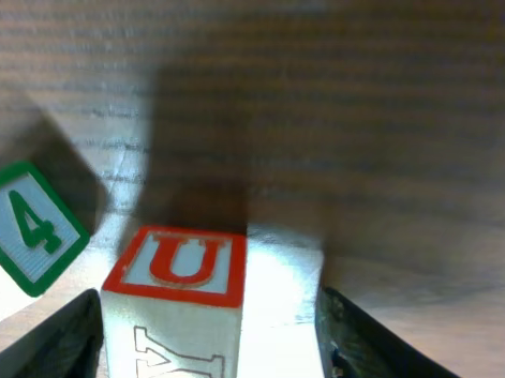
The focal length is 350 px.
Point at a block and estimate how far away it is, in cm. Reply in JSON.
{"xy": [175, 284], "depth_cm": 7.6}
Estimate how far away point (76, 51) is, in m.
0.084
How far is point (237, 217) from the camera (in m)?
0.093
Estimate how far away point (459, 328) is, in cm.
9.4
